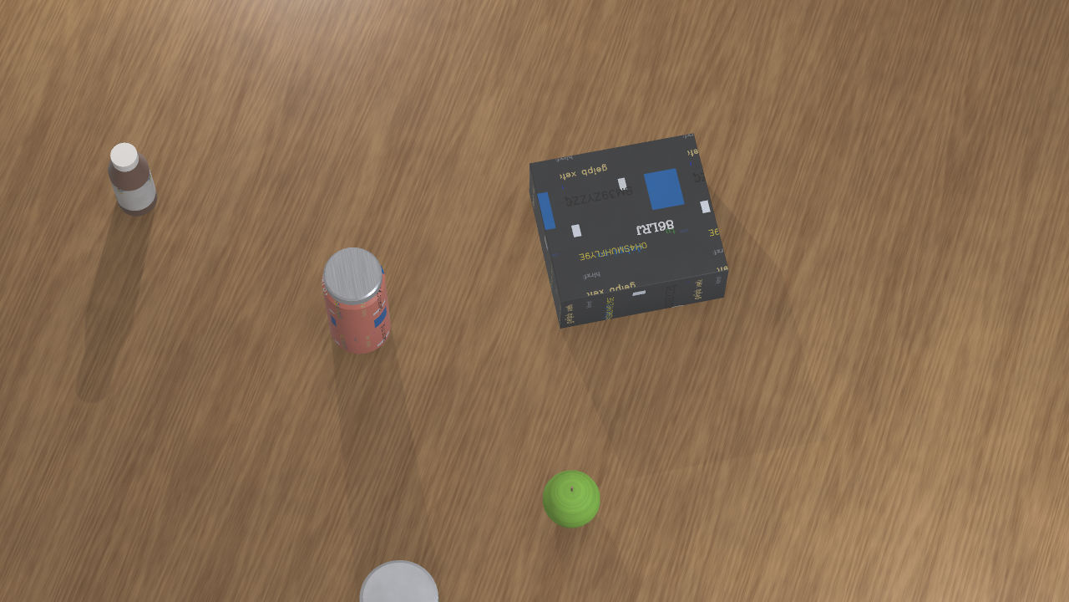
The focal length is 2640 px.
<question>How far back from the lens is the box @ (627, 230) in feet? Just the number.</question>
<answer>9.7</answer>
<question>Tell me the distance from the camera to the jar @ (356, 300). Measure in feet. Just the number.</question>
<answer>9.3</answer>
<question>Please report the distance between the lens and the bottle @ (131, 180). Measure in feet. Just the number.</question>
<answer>9.8</answer>
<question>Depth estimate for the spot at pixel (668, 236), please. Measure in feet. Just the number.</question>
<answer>9.7</answer>
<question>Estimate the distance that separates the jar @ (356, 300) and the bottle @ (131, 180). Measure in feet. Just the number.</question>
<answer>1.1</answer>
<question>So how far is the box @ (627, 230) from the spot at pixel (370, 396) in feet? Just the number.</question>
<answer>1.1</answer>
